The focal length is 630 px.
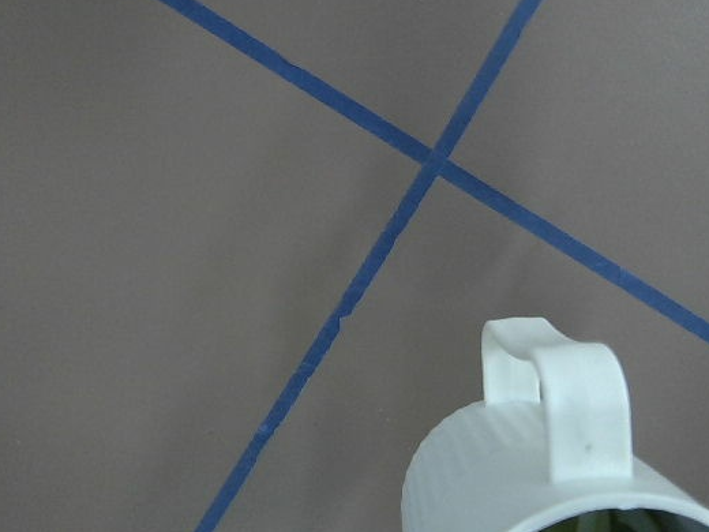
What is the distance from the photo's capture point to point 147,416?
0.38 metres

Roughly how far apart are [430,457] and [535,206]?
0.20 meters

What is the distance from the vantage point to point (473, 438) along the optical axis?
0.18 meters

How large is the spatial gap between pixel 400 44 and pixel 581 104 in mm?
102

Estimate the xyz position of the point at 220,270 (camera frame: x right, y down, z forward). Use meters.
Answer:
(-0.076, 0.003, 0.363)

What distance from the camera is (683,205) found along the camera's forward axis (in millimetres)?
344

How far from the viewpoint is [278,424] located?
37.4cm

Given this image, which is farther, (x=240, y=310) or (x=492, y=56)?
(x=240, y=310)

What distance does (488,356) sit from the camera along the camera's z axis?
0.723ft

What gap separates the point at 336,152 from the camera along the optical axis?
35.1 cm

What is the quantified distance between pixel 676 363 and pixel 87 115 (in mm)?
358

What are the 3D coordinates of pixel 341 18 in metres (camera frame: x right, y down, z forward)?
(-0.007, -0.131, 0.341)

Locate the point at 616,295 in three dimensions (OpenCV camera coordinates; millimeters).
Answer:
(148, 16, 352)

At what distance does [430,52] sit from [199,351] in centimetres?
21.1

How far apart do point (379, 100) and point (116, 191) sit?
0.15 m

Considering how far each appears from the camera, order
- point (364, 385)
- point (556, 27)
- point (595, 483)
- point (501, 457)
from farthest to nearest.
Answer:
point (364, 385)
point (556, 27)
point (501, 457)
point (595, 483)

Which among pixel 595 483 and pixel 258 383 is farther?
pixel 258 383

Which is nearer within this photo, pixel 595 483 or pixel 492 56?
pixel 595 483

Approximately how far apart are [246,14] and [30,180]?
0.15 meters

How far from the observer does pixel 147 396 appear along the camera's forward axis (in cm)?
37.5

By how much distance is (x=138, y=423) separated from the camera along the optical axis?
0.38 meters

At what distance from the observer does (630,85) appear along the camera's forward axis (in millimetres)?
337

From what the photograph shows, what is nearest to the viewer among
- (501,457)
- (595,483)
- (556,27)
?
(595,483)
